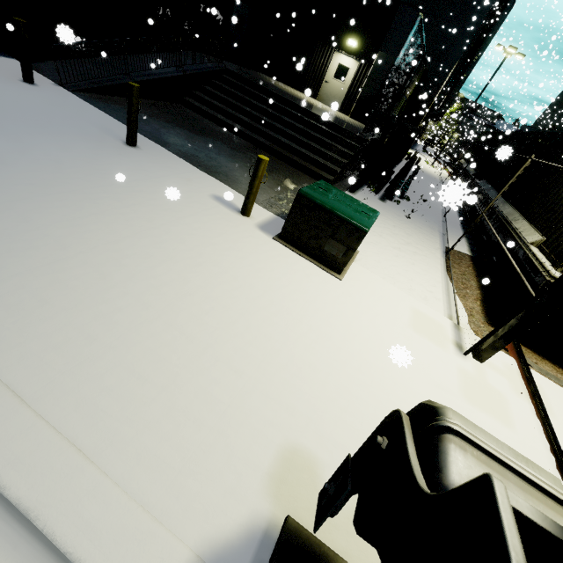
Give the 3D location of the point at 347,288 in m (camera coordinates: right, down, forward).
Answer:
(1.15, 0.12, 4.96)

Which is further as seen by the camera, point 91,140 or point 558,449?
point 91,140

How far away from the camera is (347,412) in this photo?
306 centimetres

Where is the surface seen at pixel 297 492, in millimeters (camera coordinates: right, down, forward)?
(133, 1728, 2309)

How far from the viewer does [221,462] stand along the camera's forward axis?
7.41 feet

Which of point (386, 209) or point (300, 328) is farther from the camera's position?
point (386, 209)

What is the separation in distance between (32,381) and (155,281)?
1515mm

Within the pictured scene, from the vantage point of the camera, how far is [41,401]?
2137mm

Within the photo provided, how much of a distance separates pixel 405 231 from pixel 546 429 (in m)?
6.44

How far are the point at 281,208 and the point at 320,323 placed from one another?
11.9 feet

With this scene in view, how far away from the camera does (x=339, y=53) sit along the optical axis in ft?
49.9

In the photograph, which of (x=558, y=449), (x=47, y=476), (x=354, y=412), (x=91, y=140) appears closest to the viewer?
(x=47, y=476)

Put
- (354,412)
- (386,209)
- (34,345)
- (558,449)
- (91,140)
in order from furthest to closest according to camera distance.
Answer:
(386,209) > (91,140) > (558,449) > (354,412) > (34,345)

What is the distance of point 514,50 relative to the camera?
22.6m

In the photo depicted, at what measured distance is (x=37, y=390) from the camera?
2.18 meters

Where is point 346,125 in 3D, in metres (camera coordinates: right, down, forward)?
(2.72, -6.58, 11.86)

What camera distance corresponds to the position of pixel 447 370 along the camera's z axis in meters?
4.23

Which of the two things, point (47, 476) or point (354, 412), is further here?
point (354, 412)

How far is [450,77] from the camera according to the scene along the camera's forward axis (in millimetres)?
32625

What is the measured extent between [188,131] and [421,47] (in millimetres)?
19548

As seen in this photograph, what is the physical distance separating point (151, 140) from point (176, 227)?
3.91 m

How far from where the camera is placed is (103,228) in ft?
12.5

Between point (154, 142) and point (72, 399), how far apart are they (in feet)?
20.6
